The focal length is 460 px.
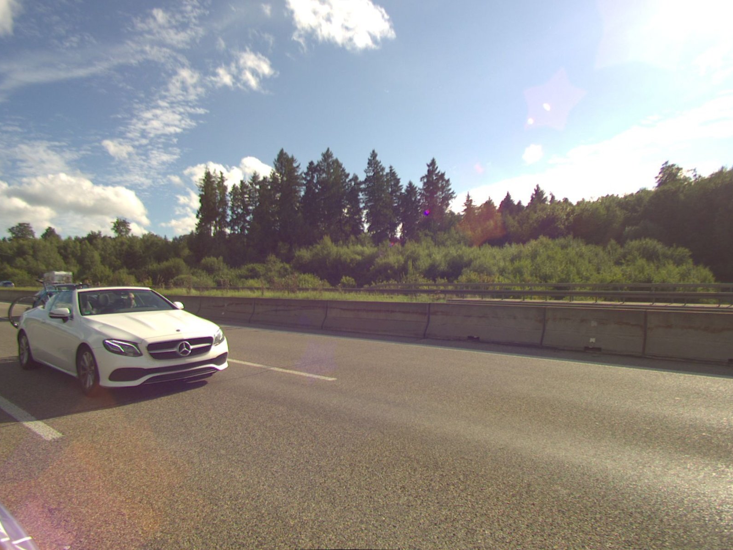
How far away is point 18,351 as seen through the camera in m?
7.53

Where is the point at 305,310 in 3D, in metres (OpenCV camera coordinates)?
(-1.88, 1.07, 14.03)

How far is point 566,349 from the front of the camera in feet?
30.1

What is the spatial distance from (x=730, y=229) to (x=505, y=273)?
38568mm

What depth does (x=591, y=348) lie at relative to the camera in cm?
898

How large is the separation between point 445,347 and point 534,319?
6.35 feet

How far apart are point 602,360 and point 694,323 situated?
1.56m

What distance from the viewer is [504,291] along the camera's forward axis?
1315 inches

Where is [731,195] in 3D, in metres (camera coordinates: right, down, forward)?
(60.34, -12.78, 78.27)

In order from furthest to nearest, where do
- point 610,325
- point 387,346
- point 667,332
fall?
point 387,346
point 610,325
point 667,332

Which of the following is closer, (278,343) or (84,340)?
(84,340)

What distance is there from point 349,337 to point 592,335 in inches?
227

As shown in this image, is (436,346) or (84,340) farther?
(436,346)

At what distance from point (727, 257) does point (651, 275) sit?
39906 millimetres

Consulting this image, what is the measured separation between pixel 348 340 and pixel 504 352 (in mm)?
3923

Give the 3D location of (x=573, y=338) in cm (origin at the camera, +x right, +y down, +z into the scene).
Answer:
(406, 122, 915)

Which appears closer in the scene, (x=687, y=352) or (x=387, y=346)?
(x=687, y=352)

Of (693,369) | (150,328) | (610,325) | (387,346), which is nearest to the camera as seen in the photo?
(150,328)

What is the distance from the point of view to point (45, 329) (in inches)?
269

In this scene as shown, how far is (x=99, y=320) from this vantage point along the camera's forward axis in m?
6.99

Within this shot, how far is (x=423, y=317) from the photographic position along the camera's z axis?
11.4 meters

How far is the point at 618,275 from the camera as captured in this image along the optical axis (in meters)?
57.7

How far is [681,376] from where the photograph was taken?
7.17 metres
